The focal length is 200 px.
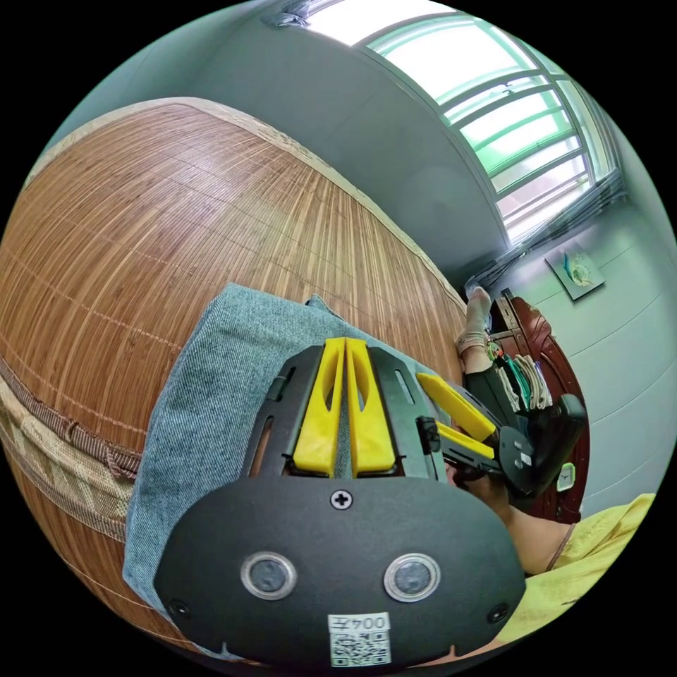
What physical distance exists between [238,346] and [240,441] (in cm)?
5.0

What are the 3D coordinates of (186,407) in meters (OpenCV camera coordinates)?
(-0.071, 0.029, 0.073)

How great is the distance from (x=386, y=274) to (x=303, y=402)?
381mm

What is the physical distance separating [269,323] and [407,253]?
0.624 metres

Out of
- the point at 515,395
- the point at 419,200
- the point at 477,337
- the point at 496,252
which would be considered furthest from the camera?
the point at 496,252

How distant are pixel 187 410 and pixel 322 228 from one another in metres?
0.327

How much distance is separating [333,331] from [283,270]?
99mm

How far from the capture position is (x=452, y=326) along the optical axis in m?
0.657

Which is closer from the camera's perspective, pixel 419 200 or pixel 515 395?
pixel 515 395

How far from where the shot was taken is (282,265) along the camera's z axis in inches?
8.37

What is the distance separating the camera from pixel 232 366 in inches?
3.75

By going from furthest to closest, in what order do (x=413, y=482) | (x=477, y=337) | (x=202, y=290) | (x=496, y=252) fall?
(x=496, y=252) > (x=477, y=337) > (x=202, y=290) > (x=413, y=482)

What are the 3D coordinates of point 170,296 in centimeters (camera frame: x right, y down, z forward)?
(-13.3, -3.8, 11.9)

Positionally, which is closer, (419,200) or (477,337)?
(477,337)

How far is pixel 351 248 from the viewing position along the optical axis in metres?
0.345

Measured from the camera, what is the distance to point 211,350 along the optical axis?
3.55 inches

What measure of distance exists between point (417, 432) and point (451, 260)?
1828 millimetres

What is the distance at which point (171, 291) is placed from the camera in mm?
120

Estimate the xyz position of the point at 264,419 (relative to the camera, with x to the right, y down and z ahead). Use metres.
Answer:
(-0.030, 0.030, 0.073)

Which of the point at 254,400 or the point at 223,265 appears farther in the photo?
the point at 223,265

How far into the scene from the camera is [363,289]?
0.311m

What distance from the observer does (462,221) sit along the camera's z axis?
116.1cm

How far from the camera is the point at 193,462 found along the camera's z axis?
0.216 ft
